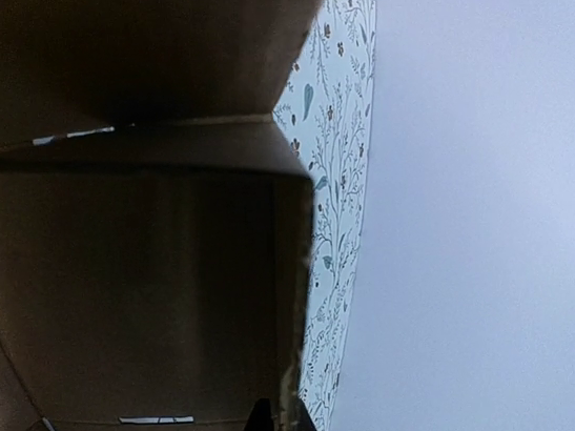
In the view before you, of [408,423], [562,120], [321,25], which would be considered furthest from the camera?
[408,423]

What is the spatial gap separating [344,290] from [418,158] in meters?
0.21

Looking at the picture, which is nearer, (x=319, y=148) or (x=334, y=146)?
(x=319, y=148)

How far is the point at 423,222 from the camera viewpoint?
467 millimetres

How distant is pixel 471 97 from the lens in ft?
1.36

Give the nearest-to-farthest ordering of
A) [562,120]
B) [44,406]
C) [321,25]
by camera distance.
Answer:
[44,406] → [321,25] → [562,120]

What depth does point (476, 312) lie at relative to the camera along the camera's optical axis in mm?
444

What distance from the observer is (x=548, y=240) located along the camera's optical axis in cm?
38.9

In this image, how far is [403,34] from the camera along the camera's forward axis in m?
0.44

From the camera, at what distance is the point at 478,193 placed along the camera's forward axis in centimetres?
42.7

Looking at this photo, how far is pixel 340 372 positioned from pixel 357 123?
0.39 m

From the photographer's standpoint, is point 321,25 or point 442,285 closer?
point 321,25

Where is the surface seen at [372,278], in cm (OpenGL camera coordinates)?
(12.5, -9.1, -50.9)

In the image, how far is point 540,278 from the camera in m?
0.40

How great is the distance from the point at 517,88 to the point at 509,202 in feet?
0.49

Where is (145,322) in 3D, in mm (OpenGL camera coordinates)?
(-51, -38, -117)

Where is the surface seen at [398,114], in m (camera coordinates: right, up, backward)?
(0.152, 0.139, -0.462)

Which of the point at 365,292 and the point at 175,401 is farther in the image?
the point at 365,292

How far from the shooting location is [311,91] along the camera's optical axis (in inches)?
11.61

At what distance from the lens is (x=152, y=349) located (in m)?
0.12

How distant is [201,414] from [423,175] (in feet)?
1.37

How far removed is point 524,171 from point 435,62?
186 mm

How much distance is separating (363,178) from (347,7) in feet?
0.73
